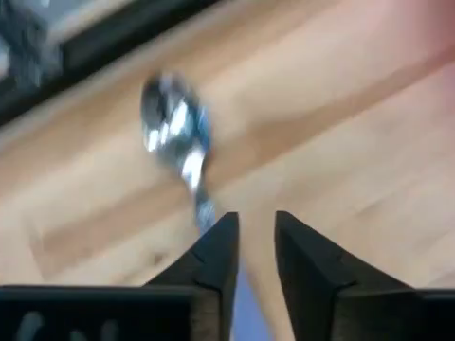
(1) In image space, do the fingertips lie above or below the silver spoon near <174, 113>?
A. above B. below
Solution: B.
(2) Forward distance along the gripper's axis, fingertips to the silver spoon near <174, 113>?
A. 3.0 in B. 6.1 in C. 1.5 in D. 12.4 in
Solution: A.
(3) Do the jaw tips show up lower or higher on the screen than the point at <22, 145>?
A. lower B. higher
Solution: A.
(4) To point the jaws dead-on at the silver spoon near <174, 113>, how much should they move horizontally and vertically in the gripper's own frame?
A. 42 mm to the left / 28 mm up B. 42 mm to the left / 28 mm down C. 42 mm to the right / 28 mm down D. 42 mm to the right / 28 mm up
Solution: A.
